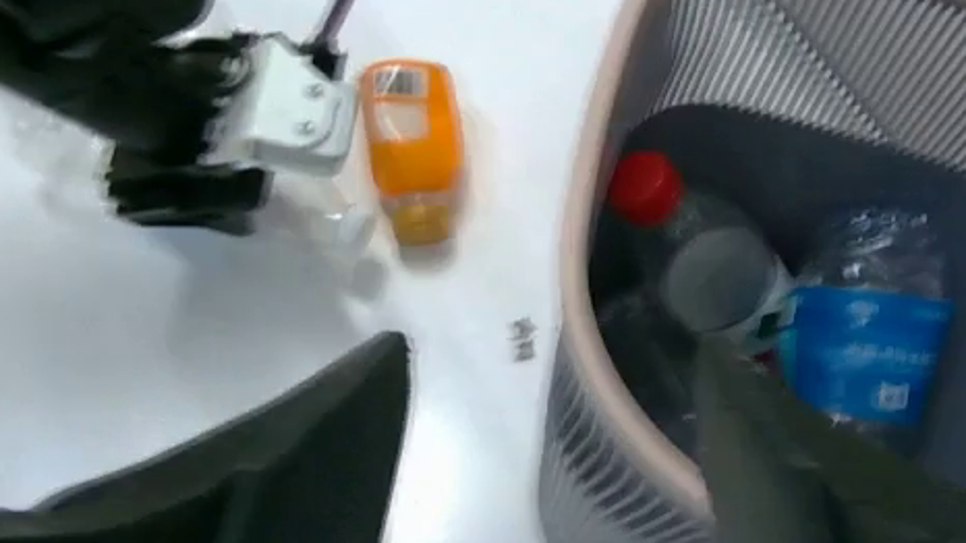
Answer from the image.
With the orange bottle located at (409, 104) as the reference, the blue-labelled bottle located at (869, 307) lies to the right in the picture.
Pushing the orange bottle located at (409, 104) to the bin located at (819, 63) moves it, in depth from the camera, closer
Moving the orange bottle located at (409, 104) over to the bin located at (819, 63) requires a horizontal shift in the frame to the right.
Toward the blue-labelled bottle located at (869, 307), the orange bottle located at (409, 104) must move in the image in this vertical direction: down.
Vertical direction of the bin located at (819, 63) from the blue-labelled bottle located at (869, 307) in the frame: up
